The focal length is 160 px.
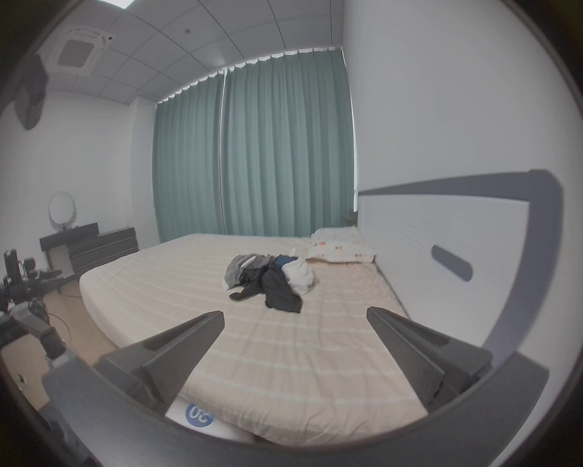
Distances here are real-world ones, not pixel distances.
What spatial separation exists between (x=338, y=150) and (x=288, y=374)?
1940mm

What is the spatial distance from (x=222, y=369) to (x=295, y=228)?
1704mm

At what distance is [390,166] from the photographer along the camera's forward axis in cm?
66.8

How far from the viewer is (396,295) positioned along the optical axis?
1.721 ft

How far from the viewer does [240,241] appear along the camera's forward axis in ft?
4.963

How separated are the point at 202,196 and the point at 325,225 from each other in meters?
1.799

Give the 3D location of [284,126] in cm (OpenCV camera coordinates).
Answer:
(-6.7, -128.9, 167.3)

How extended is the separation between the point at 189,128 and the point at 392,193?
2812 mm

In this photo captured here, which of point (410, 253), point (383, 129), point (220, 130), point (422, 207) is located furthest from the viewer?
point (220, 130)

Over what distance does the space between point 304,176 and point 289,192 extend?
26.2 centimetres

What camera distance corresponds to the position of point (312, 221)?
6.219ft

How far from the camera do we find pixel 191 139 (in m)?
1.940

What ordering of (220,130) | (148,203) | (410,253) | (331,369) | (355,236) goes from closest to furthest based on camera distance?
(331,369), (410,253), (355,236), (220,130), (148,203)

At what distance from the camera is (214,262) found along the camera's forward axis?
1003 mm

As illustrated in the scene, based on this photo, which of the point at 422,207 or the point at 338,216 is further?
the point at 338,216

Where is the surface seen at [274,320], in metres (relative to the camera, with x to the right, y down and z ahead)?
(-0.053, 0.297, 0.493)

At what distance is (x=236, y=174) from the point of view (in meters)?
1.927

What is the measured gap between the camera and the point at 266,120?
1.696m

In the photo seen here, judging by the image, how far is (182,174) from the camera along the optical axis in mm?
2103

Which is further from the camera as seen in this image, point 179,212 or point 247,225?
point 179,212

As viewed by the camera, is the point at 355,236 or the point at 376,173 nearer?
the point at 376,173

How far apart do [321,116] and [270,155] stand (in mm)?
768

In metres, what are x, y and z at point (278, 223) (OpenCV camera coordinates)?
(-0.154, -0.125, 1.968)
